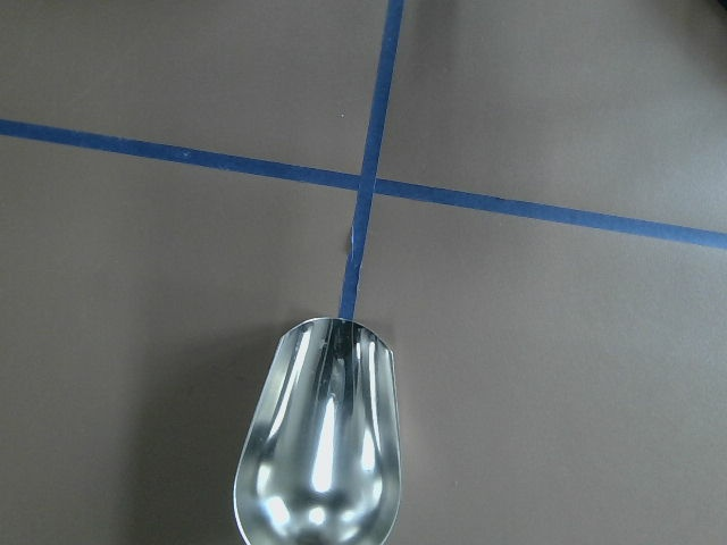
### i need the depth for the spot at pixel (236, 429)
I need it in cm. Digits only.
34

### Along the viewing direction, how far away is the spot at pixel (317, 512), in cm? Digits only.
32

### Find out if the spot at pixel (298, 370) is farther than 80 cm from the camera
No

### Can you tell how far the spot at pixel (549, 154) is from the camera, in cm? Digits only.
34

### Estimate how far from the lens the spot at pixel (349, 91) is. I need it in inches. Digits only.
13

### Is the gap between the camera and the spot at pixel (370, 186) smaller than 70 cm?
Yes

